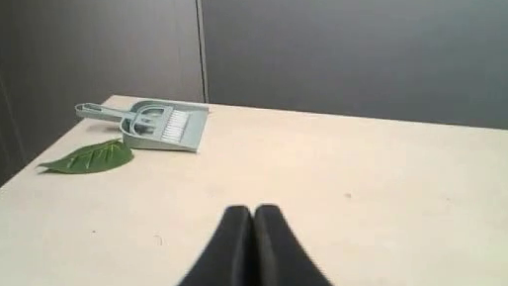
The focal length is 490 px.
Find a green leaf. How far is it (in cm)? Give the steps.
Pixel: (95, 158)
Edges: (48, 169), (130, 150)
Span in pixels = √((130 - 48)² + (169 - 150)²) = 84 px
Real span ≈ 9.9 cm
Distance = focal length · real span / span in pixels = 490 · 9.9 / 84 = 57.8 cm
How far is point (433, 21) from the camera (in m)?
0.869
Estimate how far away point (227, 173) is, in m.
0.587
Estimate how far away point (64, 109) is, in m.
1.179
